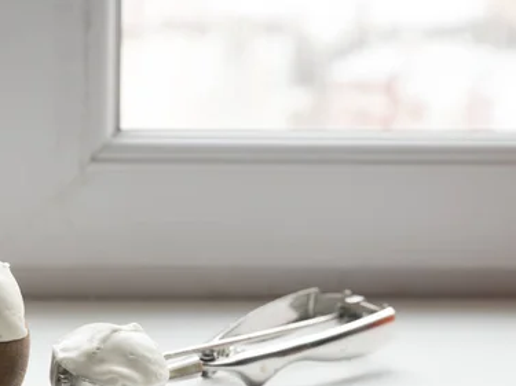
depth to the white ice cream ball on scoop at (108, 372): 79.1 centimeters.
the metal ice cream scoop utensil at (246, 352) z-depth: 90.7 centimeters.
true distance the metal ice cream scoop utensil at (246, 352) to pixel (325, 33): 36.0 centimeters.
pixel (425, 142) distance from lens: 117.3 centimeters.
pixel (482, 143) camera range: 117.4 centimeters.
